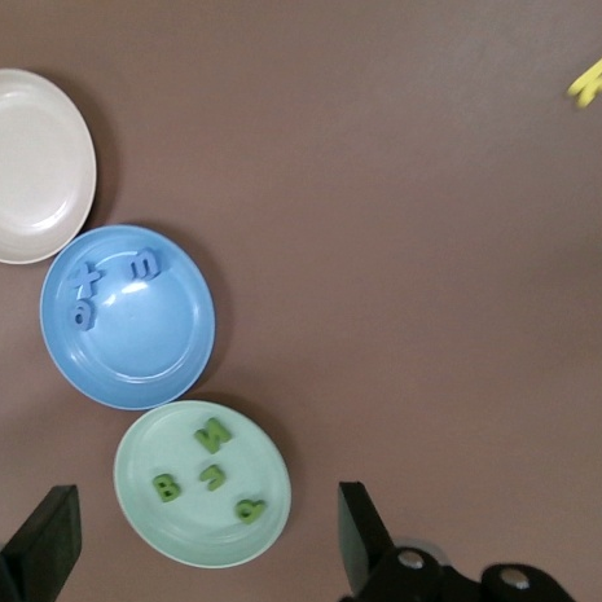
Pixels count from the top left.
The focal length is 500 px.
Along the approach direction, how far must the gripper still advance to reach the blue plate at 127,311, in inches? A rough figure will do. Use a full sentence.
Only counting the approach direction, the blue plate at 127,311 is forward of the fingertip plane by 15 in.
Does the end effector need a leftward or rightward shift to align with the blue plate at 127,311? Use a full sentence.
Relative to the gripper, the blue plate at 127,311 is on the left.
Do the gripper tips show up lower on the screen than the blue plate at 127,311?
Yes.
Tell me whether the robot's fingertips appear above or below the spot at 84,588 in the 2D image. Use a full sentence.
The robot's fingertips appear above the spot at 84,588 in the 2D image.
